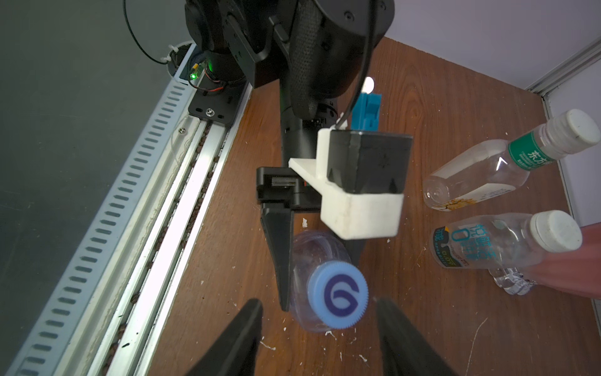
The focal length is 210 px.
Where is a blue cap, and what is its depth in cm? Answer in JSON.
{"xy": [336, 286], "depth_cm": 11.6}
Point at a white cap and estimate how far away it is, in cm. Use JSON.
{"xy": [554, 227], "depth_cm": 22.7}
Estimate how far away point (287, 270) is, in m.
0.164
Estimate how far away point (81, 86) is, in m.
0.328
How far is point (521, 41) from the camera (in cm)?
50.2
